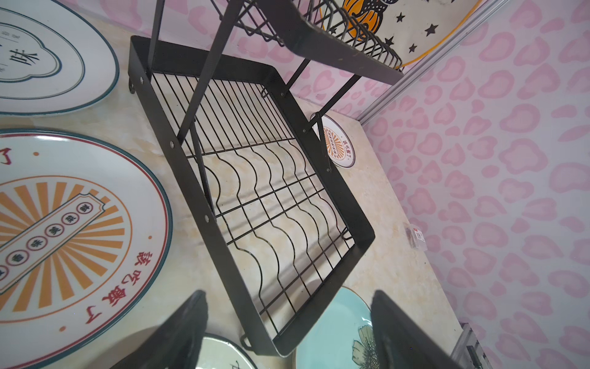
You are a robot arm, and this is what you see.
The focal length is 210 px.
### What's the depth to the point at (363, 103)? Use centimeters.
80.4

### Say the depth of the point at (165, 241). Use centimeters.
23.3

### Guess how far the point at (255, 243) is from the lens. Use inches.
12.3

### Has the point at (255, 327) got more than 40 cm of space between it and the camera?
no

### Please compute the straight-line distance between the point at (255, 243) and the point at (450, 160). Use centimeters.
68.6

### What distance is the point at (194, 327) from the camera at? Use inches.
3.2

